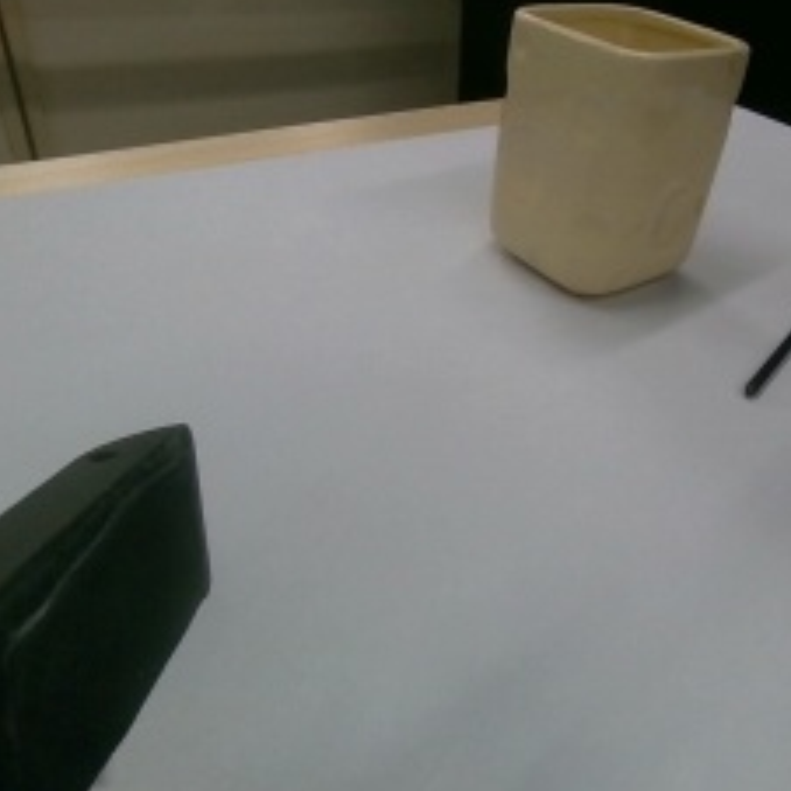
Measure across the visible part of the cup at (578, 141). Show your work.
Physical size ≈ 9.8 cm
Opposite edges: (502, 120), (711, 180)
Apparent size = √((711 - 502)² + (180 - 120)²) = 217 px
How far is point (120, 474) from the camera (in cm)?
7.4
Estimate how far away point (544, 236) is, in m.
0.35
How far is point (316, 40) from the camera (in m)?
1.55
